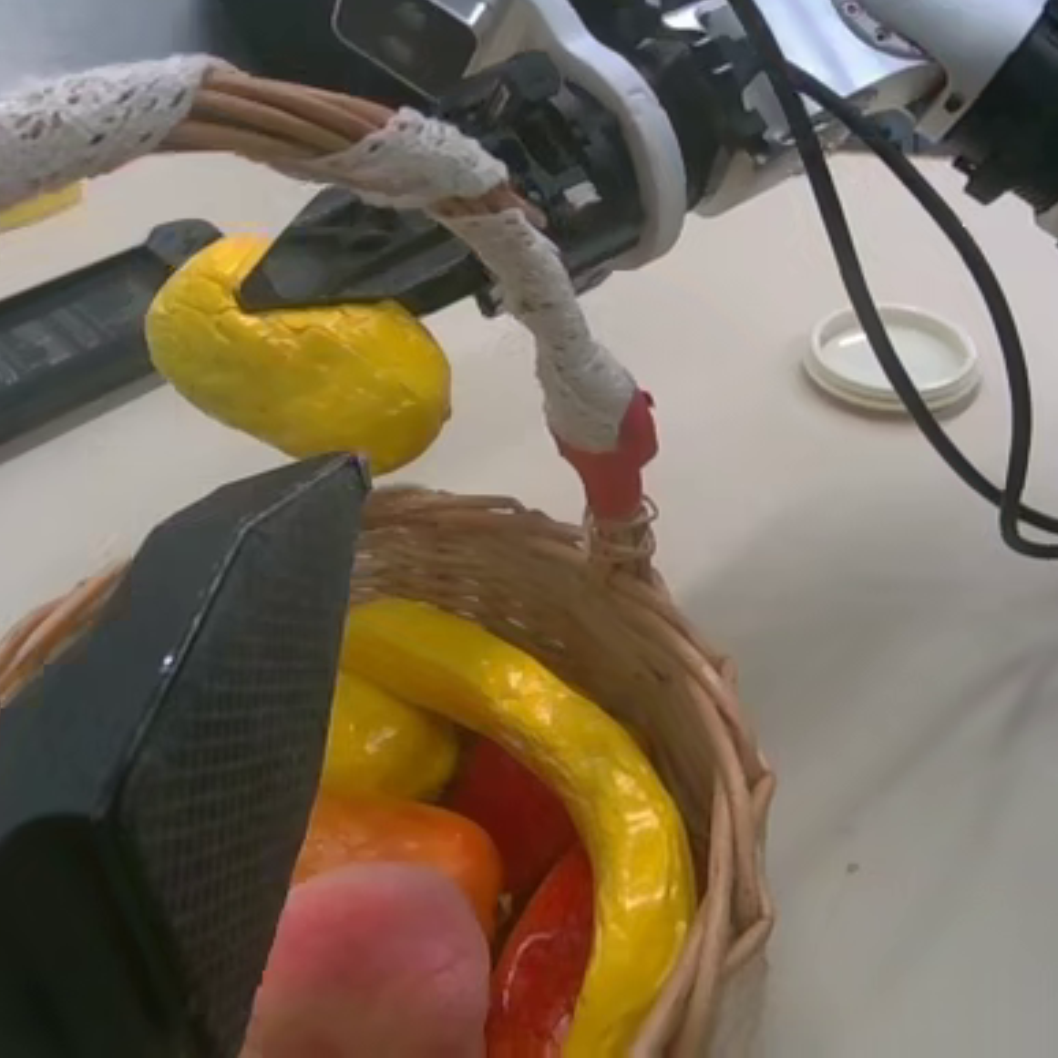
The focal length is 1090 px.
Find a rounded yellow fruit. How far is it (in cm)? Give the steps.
Location: (318, 381)
Edges: (162, 291), (440, 427)
Apparent size = √((440 − 162)² + (427 − 291)²) = 309 px
Physical size ≈ 7.1 cm
Depth = focal length × physical size ÷ apparent size = 1090 × 7.1 ÷ 309 = 25.0 cm
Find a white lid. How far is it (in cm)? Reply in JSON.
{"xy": [930, 345], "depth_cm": 52.8}
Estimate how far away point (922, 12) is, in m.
0.298
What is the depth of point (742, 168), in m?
0.296
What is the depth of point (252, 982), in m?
0.069
